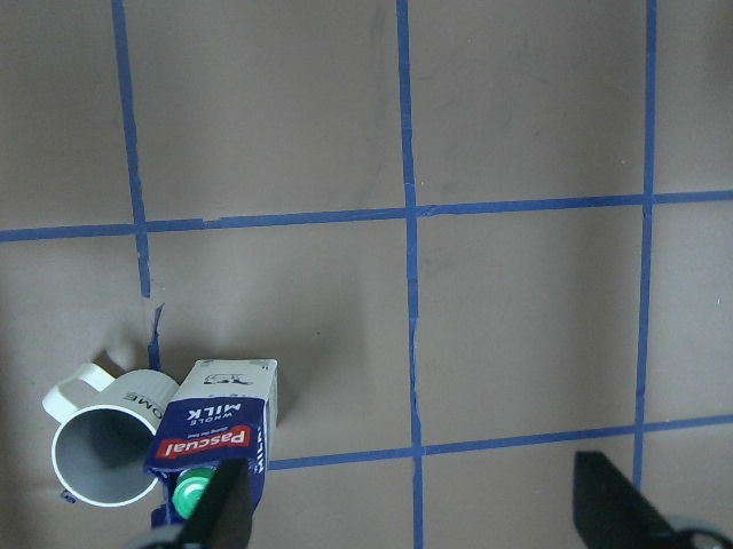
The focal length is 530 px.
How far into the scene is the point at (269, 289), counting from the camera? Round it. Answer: 50cm
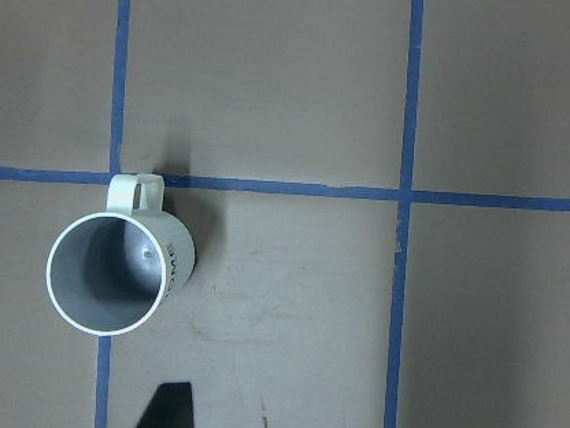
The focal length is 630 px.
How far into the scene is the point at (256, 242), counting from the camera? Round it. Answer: 53cm
